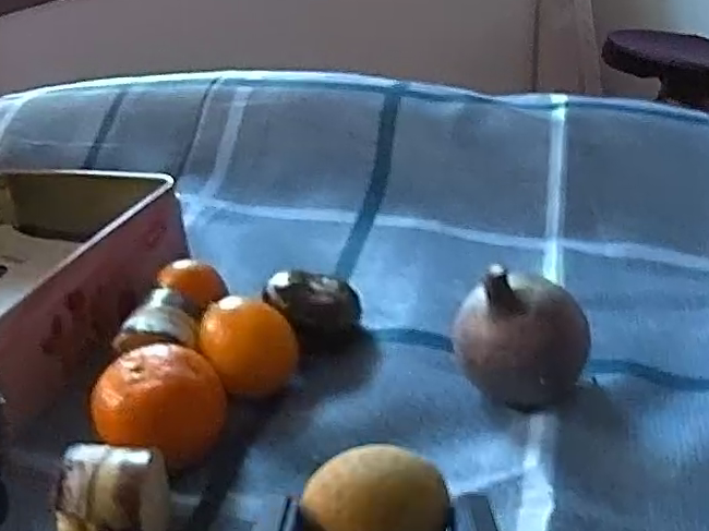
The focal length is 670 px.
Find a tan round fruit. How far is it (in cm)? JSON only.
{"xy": [375, 507], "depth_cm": 11.2}
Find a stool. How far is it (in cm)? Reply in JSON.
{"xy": [703, 74], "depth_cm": 164.6}
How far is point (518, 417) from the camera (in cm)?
24.2
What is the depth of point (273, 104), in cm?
41.5
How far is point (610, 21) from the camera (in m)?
2.261
